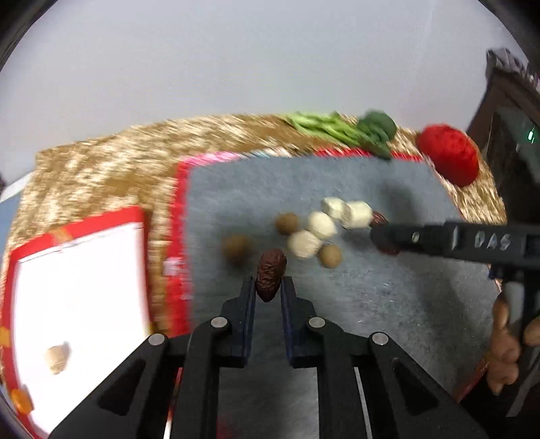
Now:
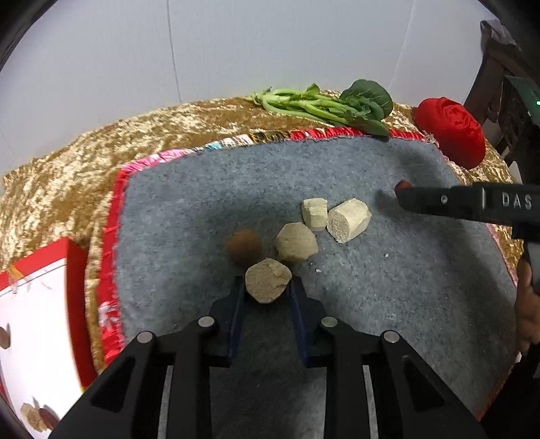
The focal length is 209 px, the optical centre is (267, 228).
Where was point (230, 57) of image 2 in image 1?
[269, 81]
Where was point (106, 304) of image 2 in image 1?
[174, 259]
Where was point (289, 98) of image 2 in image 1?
[314, 121]
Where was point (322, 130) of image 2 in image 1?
[340, 150]
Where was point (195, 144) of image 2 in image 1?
[242, 150]
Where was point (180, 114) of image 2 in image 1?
[227, 124]
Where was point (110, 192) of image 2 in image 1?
[170, 178]
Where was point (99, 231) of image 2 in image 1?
[164, 206]
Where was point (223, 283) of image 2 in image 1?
[269, 249]
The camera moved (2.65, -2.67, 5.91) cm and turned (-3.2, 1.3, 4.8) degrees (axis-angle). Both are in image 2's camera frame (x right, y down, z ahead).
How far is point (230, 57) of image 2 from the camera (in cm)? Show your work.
Same point in image 1: (269, 81)
Lens distortion: too large to triangulate
Depth ≈ 20.5 cm
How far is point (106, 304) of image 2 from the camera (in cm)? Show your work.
Same point in image 1: (174, 259)
Lens distortion: too large to triangulate
Depth ≈ 9.9 cm
